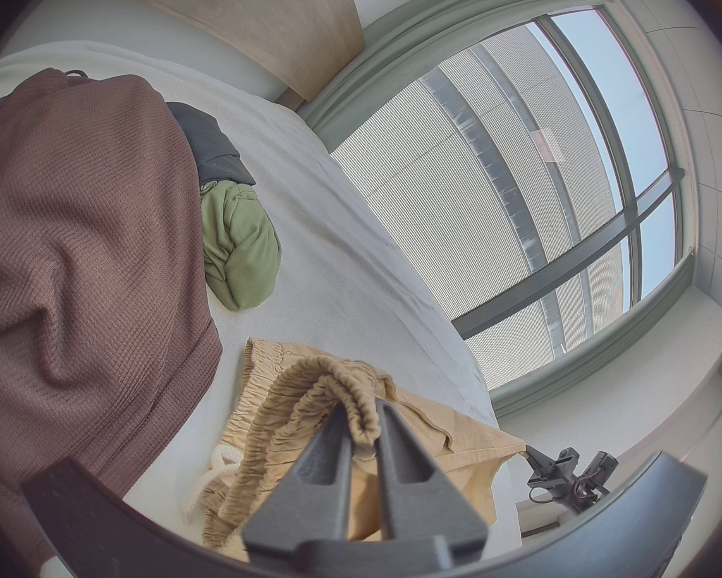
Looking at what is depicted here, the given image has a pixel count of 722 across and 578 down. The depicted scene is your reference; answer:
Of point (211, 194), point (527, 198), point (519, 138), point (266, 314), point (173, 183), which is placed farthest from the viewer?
point (527, 198)

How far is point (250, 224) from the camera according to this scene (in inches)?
6.94

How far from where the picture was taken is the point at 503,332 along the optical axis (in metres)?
1.303

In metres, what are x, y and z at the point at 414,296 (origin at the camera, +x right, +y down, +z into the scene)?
(0.188, 0.027, 0.738)

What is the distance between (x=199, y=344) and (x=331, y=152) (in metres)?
1.098

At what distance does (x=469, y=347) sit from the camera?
137.8 centimetres

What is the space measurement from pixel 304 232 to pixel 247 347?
0.222 meters

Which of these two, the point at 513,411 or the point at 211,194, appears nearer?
the point at 211,194

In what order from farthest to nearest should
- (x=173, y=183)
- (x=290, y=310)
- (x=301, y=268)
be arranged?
(x=301, y=268), (x=290, y=310), (x=173, y=183)

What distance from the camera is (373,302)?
41.1 centimetres

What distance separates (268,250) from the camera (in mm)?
190

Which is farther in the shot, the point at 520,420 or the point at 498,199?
the point at 520,420

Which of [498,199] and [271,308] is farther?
[498,199]

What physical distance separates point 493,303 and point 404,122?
120.5 centimetres

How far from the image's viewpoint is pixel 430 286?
52.42 inches

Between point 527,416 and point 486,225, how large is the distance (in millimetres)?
1615

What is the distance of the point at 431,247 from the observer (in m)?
1.212

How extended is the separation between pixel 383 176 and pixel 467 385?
3.578ft

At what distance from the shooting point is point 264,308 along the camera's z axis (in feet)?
0.656

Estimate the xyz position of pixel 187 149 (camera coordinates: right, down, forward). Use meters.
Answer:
(-0.149, -0.120, 0.131)

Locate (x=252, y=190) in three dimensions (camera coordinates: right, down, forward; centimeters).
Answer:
(-11.6, -10.5, 20.1)

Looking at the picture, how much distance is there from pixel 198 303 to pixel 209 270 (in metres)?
0.037

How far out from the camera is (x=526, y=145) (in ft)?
2.738
